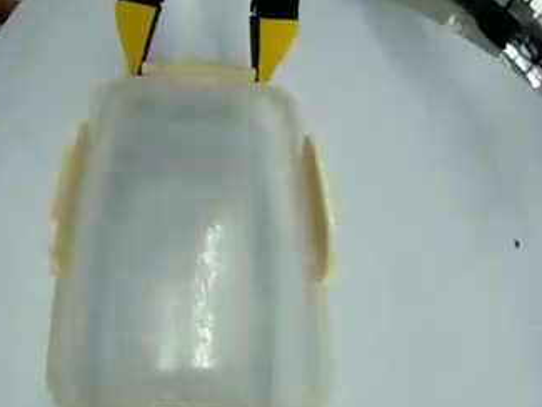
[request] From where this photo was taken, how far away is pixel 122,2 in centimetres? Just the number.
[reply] 14.7
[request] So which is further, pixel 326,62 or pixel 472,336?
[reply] pixel 326,62
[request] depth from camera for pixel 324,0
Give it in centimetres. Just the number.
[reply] 47.4
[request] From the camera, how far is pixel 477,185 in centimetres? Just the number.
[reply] 35.9
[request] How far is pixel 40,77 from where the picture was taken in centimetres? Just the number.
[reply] 25.9
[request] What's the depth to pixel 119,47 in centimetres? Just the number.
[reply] 29.9
